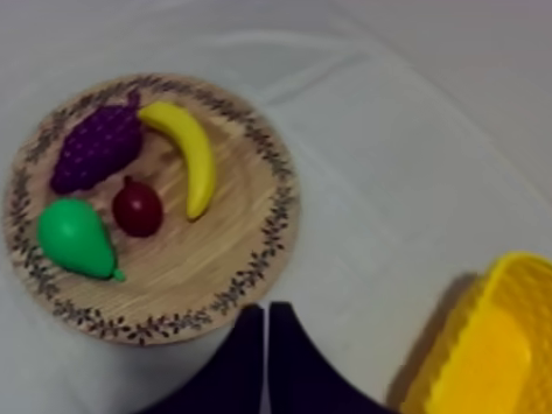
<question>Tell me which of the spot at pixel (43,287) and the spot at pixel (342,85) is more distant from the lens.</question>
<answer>spot at pixel (342,85)</answer>
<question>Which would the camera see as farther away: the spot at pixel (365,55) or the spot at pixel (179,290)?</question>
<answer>spot at pixel (365,55)</answer>
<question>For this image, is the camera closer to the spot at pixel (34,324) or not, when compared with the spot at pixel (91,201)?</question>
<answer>yes</answer>
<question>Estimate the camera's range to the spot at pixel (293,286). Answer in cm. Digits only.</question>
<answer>42.4</answer>
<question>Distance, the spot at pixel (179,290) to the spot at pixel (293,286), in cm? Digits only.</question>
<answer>10.7</answer>
